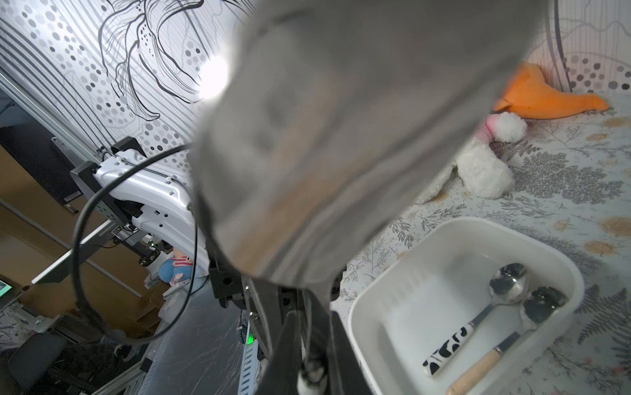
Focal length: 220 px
Q1. From this vantage point, how far off is the cow-patterned spoon at [479, 318] (cm)? Roughly is fine.
A1. 29

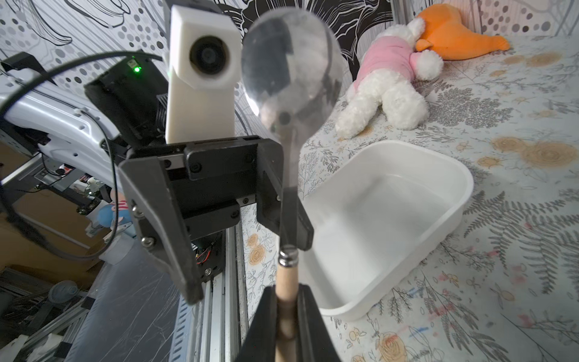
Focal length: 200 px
Q2. From this vantage point, how far off is the white storage box at [466, 184] (cm)? Roughly is fine.
A2. 22

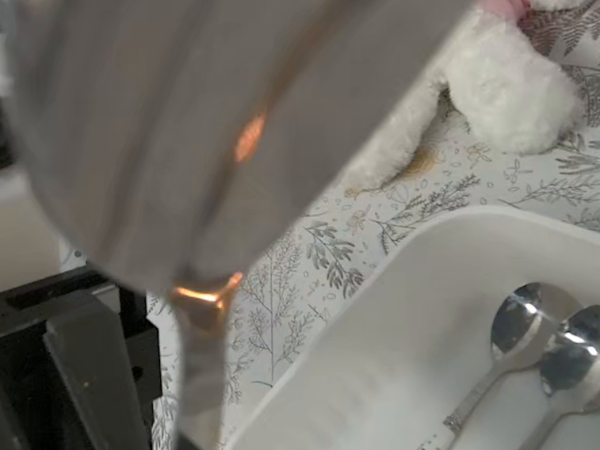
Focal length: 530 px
Q3. From this vantage point, how far off is the plush toy at [498, 79] (cm)? Roughly is fine.
A3. 43

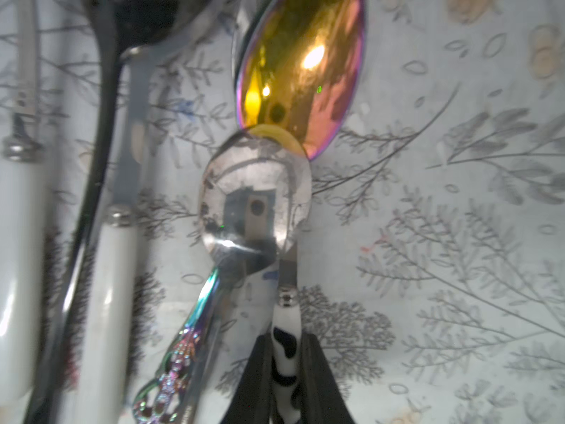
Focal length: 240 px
Q4. From this vantage point, how far off is the spot at pixel [182, 99] (cm)? Roughly is fine.
A4. 8

